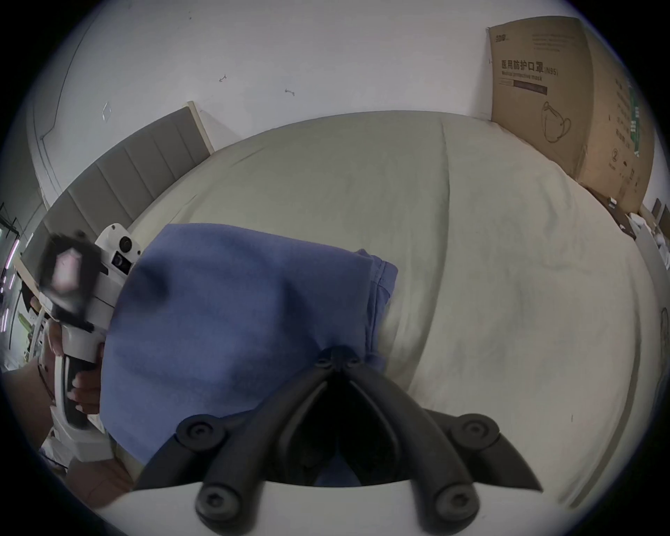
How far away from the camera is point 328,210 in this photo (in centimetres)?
19.7

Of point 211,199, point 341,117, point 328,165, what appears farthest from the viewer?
point 341,117

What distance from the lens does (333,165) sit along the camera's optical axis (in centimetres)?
27.7

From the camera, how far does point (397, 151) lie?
0.28 metres

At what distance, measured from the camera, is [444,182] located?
0.658 ft

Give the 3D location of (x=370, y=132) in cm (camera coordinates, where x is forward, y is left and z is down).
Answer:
(39.1, -8.5, -32.1)

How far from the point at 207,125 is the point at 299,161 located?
1.06m

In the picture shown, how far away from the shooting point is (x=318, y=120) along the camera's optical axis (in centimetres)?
68.0

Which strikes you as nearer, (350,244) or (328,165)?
(350,244)

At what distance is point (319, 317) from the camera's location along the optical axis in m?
0.12

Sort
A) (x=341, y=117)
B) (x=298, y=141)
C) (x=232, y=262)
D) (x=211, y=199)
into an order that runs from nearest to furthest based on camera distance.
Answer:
1. (x=232, y=262)
2. (x=211, y=199)
3. (x=298, y=141)
4. (x=341, y=117)

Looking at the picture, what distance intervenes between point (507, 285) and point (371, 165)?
23.0cm

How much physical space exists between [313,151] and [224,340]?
366 millimetres

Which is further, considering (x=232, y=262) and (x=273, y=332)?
(x=232, y=262)

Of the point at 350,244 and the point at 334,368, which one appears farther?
the point at 350,244

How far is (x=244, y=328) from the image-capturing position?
127 mm

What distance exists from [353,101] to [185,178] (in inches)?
31.84

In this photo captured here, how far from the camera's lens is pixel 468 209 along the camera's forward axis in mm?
163

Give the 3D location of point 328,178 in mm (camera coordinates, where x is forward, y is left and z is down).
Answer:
(249, 9, -121)

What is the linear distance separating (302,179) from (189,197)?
32.4cm

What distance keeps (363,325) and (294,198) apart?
17.8 centimetres

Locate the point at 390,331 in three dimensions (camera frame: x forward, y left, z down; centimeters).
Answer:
(11.0, -3.3, 3.7)

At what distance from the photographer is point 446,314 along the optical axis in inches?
4.25
